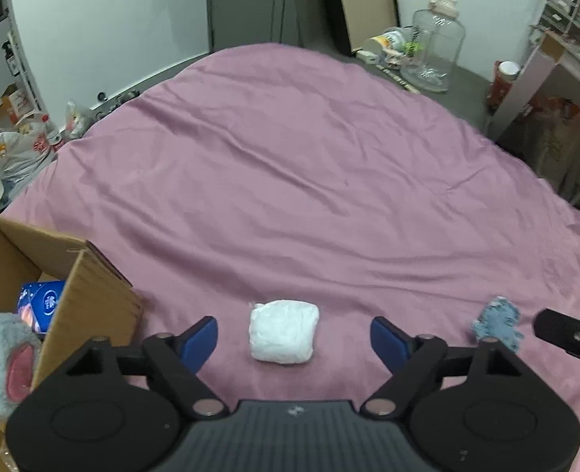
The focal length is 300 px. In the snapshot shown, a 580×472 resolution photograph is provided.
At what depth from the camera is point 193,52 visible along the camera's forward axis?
4.215 feet

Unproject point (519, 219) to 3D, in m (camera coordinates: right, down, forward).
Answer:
(0.281, -0.024, 0.281)

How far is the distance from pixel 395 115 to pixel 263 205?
24.6 cm

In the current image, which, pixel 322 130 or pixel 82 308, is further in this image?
pixel 322 130

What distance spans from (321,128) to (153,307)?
275mm

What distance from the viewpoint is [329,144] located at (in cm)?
33.3

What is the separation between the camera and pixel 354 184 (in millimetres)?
301

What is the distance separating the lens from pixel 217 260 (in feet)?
0.759

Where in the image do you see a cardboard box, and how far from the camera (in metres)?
(88, 299), 0.142 metres

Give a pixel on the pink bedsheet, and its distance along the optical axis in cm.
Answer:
[318,184], 29.6 cm

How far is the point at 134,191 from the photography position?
11.07 inches

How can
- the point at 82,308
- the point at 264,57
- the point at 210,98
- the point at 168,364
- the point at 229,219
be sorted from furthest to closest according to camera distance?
1. the point at 264,57
2. the point at 210,98
3. the point at 229,219
4. the point at 82,308
5. the point at 168,364

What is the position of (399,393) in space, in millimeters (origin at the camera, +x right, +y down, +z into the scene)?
(27, 39, 62)

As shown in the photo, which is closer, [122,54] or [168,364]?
[168,364]

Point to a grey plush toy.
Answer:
[4,367]

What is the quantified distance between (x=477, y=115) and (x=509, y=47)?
0.377 metres

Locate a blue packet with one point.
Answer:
[40, 303]

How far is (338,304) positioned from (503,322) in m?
0.150

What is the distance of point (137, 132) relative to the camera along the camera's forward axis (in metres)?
0.339

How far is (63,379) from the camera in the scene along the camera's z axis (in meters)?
0.056

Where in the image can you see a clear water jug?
[434,49]

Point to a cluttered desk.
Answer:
(575, 66)

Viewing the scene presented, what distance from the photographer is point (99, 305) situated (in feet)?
0.494
